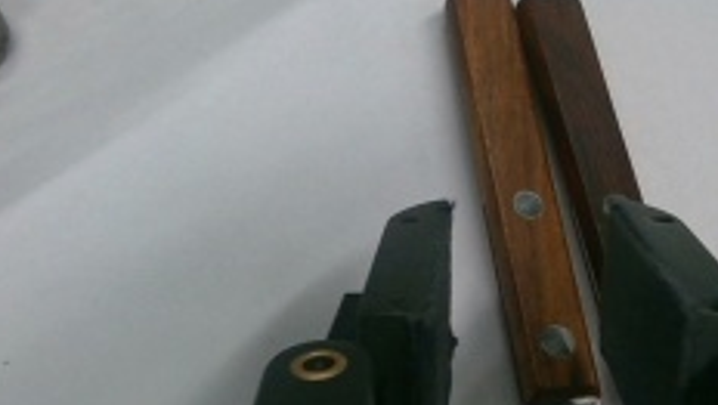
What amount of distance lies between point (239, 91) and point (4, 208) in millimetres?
50

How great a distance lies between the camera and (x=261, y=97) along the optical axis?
153mm

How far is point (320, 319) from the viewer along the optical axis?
0.127 m

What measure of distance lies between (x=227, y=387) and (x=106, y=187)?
4.9 centimetres

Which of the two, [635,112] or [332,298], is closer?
[332,298]

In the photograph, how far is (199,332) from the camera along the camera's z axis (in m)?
0.126

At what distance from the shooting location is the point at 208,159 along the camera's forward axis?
0.475ft

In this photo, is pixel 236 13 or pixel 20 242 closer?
pixel 20 242

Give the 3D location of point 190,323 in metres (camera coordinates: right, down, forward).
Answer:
(-0.030, 0.022, 0.127)

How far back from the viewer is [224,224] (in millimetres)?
137

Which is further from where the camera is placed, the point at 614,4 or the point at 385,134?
the point at 614,4

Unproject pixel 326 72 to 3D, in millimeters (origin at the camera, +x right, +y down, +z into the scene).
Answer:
(-7, -30, 157)

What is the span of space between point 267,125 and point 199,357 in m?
0.052

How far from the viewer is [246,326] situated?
0.126 m

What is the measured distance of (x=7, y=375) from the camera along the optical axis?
0.122 m

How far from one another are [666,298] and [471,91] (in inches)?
3.15

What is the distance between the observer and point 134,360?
4.86 inches
